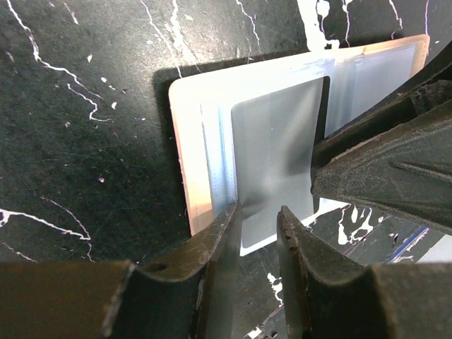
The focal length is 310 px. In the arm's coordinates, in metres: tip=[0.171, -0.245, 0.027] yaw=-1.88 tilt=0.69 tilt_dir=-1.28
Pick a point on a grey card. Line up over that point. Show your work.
Grey card: pixel (275, 169)
Going straight down, the gripper lands at: (248, 201)
Error right in the image ≈ 0.016 m
Error up in the image ≈ 0.013 m
Image right, in the arm's axes = (cos(yaw), sin(yaw)) = (cos(-1.88), sin(-1.88)) = (-0.304, -0.953)
Image up, in the arm's axes = (-sin(yaw), cos(yaw)) = (0.953, -0.304)
Move = error right · image right + error up · image up = 0.016 · (-0.304, -0.953) + 0.013 · (0.953, -0.304) = (0.008, -0.019) m
Target = tip + move = (0.171, -0.245) + (0.008, -0.019) = (0.179, -0.264) m
Length of the move = √(0.008² + (-0.019)²) = 0.021 m
Already lined up (within 0.02 m)? 0.021 ≥ 0.02, so no
